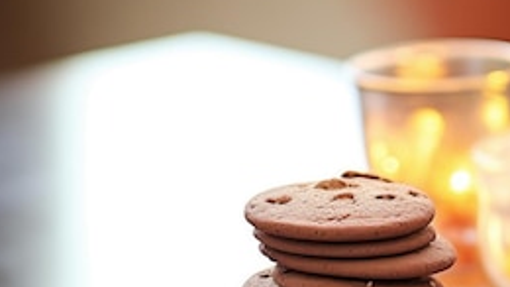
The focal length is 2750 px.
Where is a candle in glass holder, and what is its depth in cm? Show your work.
Location: (442, 116)
Edges: (438, 229), (454, 40)
Span in the image = sqrt((454 - 438)**2 + (229 - 40)**2) = 190 px
Physical span ~ 6.3 cm
Depth = focal length * physical span / span in the image = 2750 * 6.3 / 190 = 91.2 cm
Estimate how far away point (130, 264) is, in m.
0.914
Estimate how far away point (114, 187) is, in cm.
102.3
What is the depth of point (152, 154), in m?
1.067
